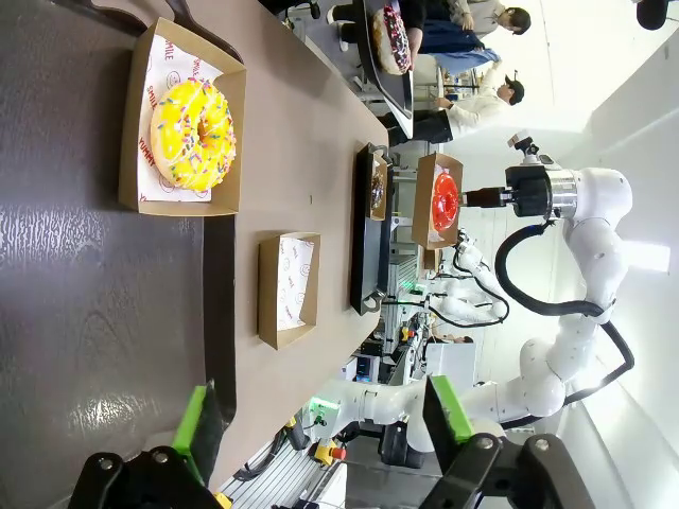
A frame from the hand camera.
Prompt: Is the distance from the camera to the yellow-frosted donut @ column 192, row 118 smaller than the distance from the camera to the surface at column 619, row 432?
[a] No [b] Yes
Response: [b]

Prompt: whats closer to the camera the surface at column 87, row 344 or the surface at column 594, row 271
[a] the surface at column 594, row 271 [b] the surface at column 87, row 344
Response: [b]

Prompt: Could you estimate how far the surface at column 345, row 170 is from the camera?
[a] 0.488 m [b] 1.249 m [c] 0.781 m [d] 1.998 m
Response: [c]

